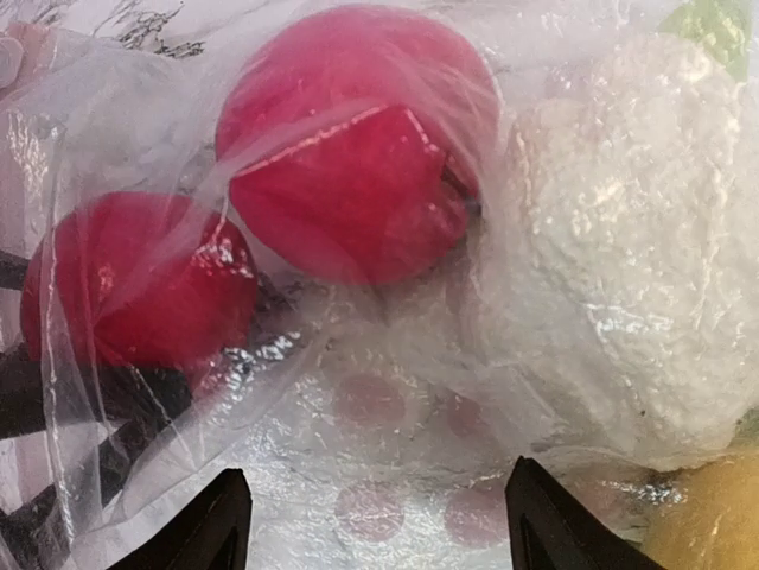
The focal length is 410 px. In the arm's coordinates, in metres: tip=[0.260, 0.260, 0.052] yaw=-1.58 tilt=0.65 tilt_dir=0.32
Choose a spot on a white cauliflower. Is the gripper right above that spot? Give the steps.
White cauliflower: at (614, 291)
Spot straight below the gripper: (406, 446)
Gap right in the picture ≈ 0.052 m
Gap up in the picture ≈ 0.045 m
Picture right, in the arm's axes = (cos(yaw), sin(yaw)) = (cos(-1.58), sin(-1.58)) = (-0.009, -1.000)
Picture up, in the arm's axes = (-sin(yaw), cos(yaw)) = (1.000, -0.009)
Move = gap right * picture right + gap up * picture up = 0.052 * (-0.009, -1.000) + 0.045 * (1.000, -0.009) = (0.045, -0.052) m
Goal = tip + move = (0.260, 0.260) + (0.045, -0.052) = (0.305, 0.208) m
Distance to move = sqrt(0.045^2 + (-0.052)^2) = 0.069 m
Lined up (within 0.02 m)? 0.069 >= 0.02, so no
